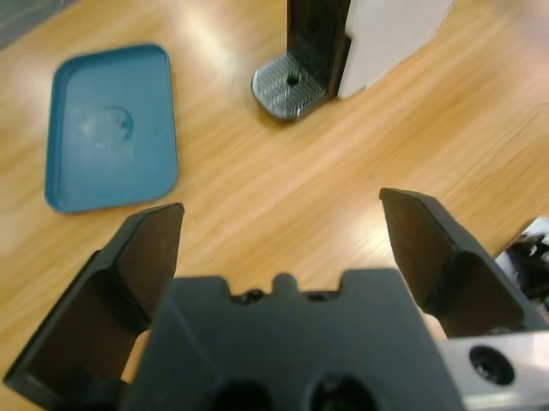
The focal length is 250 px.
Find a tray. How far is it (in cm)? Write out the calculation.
Location: (111, 156)
Edges: (49, 133), (173, 123)
Size in the image = √((173 − 49)² + (133 − 123)²) = 124 px
True size ≈ 16.9 cm
Distance = focal length × true size / size in the image = 250 × 16.9 / 124 = 34.1 cm
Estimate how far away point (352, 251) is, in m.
0.31
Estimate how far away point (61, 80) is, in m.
0.36
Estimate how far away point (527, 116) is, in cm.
34.4
